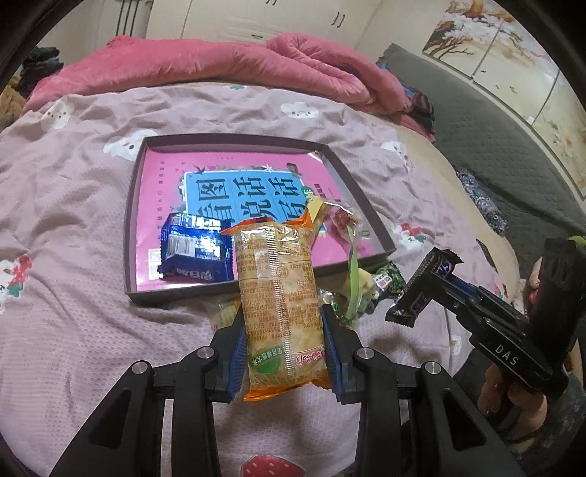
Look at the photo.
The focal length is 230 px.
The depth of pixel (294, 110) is 46 centimeters.
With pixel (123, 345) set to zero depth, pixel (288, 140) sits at 21 centimeters.
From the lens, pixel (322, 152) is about 37 centimeters away.
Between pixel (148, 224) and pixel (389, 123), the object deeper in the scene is pixel (389, 123).
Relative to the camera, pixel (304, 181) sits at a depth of 33 centimeters.
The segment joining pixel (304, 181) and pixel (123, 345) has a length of 31 centimeters.
